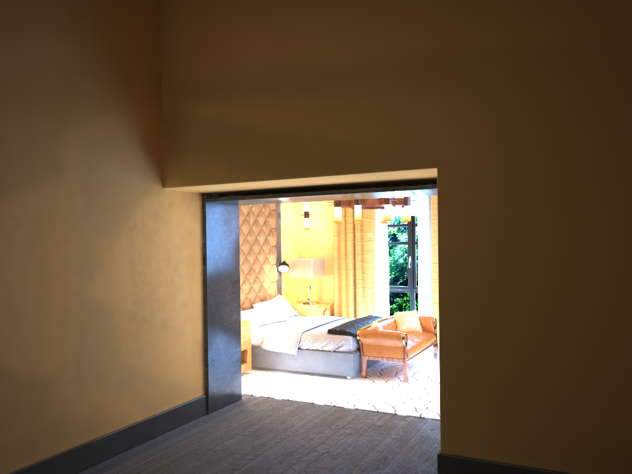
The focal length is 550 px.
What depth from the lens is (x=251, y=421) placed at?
522 centimetres

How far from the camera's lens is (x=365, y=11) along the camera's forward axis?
13.3ft

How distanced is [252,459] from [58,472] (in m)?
1.39

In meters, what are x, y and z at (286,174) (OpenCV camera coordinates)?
(-0.24, -0.59, 4.38)

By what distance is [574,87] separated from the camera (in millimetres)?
3446

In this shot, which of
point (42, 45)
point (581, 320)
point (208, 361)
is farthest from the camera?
point (208, 361)

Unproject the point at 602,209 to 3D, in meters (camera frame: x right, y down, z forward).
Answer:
(1.77, -0.24, 3.39)

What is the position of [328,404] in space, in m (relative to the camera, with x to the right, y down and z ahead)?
(0.13, 1.62, 5.69)

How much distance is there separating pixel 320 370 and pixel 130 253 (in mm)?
3163

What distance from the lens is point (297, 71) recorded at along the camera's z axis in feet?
14.2

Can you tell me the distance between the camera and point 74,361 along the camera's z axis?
160 inches

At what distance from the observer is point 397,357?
6.59 metres

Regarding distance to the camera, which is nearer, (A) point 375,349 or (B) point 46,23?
(B) point 46,23

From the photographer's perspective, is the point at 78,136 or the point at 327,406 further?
the point at 327,406

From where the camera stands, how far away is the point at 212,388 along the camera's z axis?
549 centimetres

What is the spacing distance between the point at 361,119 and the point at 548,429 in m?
2.50

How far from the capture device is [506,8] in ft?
11.9

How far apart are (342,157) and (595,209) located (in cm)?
177

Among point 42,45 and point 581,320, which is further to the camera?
point 42,45

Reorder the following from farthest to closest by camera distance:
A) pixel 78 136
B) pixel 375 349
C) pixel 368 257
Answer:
pixel 368 257
pixel 375 349
pixel 78 136

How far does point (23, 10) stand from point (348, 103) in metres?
2.33

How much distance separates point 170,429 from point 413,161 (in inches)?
126

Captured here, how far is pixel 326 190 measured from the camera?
531cm
